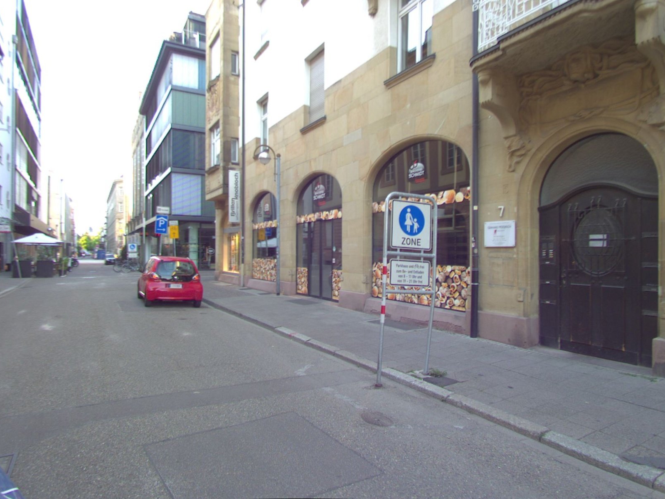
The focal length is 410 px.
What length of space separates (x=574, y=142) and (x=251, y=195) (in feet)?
40.6

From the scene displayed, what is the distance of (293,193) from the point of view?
13.3 metres

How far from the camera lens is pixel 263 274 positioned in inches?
631

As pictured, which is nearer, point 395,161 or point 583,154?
point 583,154

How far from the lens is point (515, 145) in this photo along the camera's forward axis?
6484 millimetres

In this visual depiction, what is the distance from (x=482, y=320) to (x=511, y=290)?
72 cm

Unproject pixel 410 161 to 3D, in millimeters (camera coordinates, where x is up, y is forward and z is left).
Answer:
(2180, 10718, -1951)

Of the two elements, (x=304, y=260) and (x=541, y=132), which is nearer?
(x=541, y=132)

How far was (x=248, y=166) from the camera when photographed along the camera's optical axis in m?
16.8

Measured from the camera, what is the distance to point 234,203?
1736cm

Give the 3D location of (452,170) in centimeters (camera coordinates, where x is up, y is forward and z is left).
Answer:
(215, 1187, -334)

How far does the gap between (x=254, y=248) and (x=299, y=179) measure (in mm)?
5253

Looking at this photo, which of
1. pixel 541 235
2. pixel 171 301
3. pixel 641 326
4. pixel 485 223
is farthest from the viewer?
pixel 171 301

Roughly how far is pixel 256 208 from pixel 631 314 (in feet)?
45.1

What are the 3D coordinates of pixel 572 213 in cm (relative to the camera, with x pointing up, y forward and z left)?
(50, 620, -342)

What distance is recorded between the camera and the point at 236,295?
14.4 metres

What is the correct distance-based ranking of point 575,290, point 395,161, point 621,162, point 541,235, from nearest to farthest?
point 575,290 → point 541,235 → point 621,162 → point 395,161

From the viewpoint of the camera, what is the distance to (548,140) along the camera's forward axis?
618cm

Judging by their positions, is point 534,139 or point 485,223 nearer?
point 534,139

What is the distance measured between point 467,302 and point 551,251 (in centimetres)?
168

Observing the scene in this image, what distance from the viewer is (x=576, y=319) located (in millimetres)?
6211

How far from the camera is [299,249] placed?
13555mm

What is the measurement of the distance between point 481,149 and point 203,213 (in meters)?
28.1
